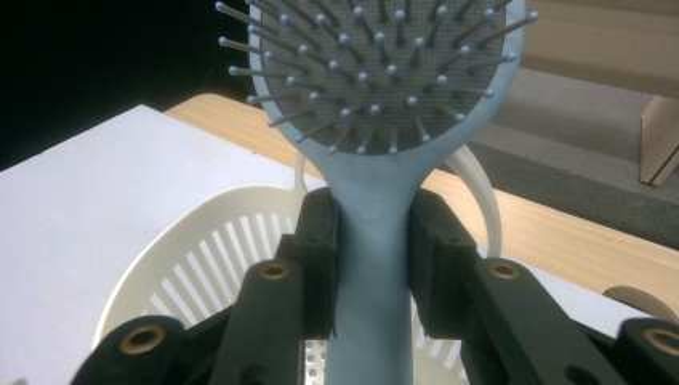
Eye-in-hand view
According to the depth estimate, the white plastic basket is 17.3 centimetres from the camera.
